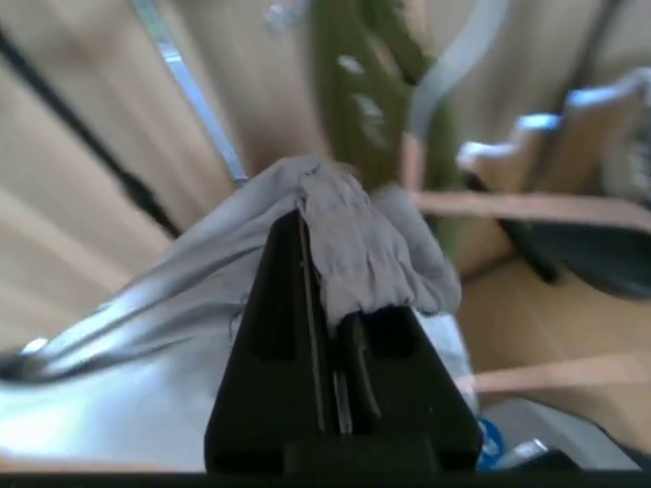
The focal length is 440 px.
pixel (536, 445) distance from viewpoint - 878mm
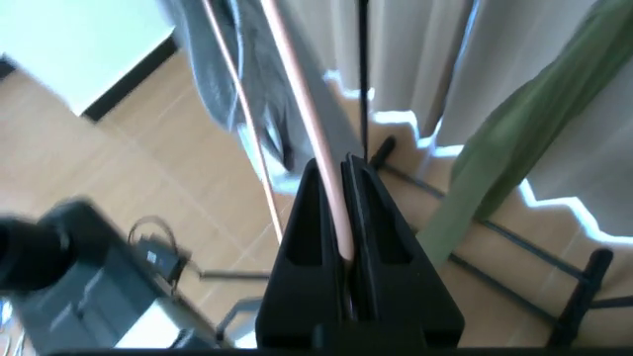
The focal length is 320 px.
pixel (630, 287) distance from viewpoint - 882mm
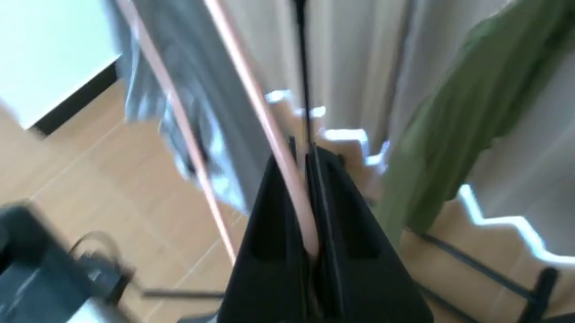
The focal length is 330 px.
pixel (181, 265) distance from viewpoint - 1180mm
